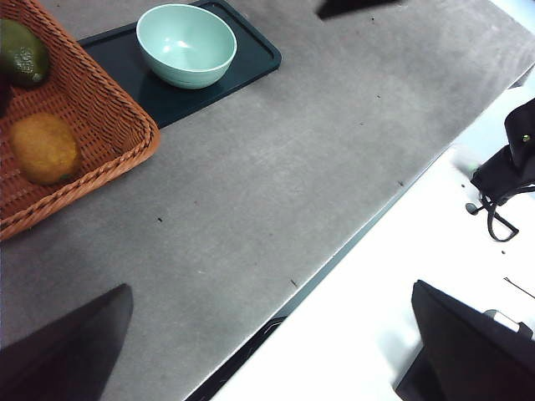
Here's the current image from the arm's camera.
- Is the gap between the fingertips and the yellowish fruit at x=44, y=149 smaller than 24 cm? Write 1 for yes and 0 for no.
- 0
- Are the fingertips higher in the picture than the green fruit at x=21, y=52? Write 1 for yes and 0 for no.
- 0
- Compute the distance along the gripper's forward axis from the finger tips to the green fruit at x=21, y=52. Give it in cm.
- 31.5 cm
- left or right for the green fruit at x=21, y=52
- left
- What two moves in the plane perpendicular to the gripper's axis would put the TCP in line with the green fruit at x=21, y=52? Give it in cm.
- left 26.1 cm and up 7.8 cm
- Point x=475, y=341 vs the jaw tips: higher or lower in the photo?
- lower
